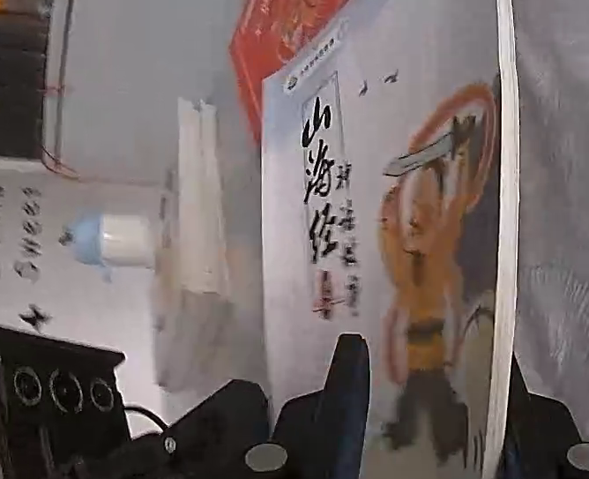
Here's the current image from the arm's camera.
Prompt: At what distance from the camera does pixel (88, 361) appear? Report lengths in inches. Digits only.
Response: 10.1

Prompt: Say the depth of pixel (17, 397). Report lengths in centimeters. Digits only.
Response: 22.2

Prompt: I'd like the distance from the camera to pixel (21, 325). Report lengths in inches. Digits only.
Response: 66.5

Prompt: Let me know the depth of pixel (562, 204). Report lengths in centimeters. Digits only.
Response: 12.4

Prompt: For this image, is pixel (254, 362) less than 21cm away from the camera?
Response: no

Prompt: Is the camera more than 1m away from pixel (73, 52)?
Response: no

